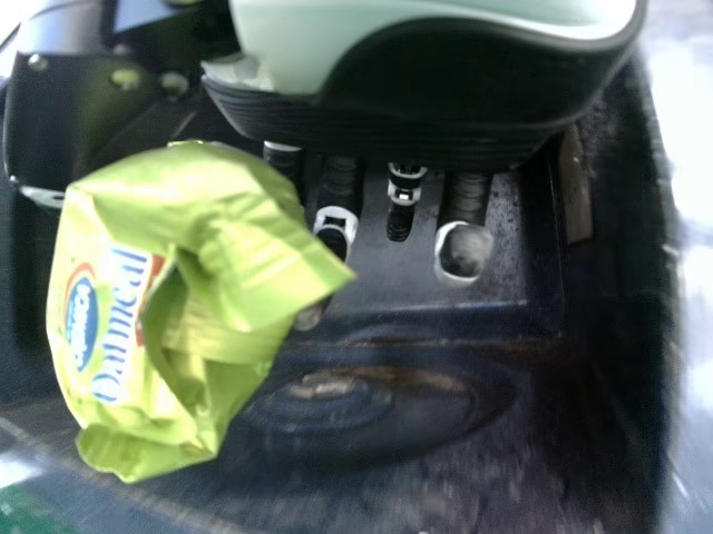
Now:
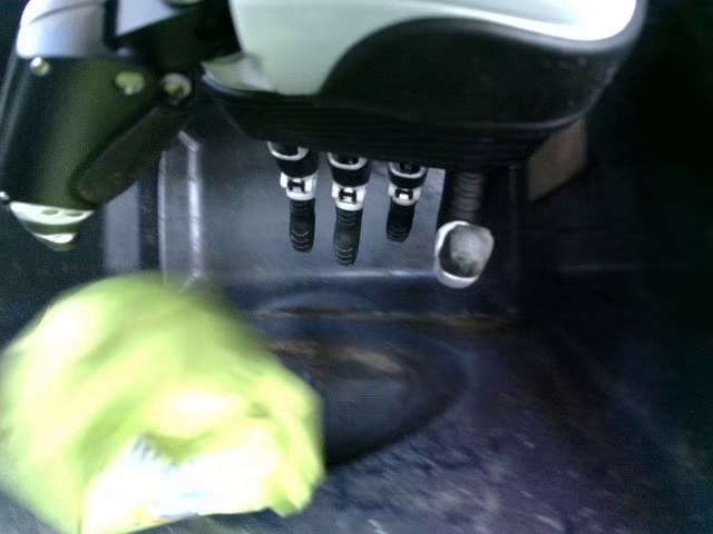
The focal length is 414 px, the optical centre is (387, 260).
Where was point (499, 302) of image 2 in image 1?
[549, 326]
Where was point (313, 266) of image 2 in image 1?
[384, 301]
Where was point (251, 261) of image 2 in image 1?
[330, 299]
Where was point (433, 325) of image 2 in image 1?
[492, 350]
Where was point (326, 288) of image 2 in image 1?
[398, 320]
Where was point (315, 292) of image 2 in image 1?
[388, 324]
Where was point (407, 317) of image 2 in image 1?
[469, 343]
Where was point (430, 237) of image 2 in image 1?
[486, 272]
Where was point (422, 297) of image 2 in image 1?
[482, 325]
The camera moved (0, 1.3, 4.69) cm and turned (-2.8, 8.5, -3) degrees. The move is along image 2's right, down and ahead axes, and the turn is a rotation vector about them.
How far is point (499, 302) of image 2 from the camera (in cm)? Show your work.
In image 1: (549, 326)
Lens distortion: too large to triangulate
Depth by eye ≈ 27.6 cm
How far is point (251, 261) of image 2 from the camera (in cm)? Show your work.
In image 1: (330, 299)
Lens distortion: small
Without the rotation = (330, 299) rotated by (2.8, -8.5, 3) degrees = (264, 275)
Disparity in y = 275 − 261 = 14 px
Pixels from centre = 275 − 260 = 15 px
Depth = (focal length × move down − pixels from centre × move ahead) / disparity = (414 × 1.3 − 15 × 4.69) / 14 = (538.2 − 70.35) / 14 = 467.85 / 14 = 33.4 cm
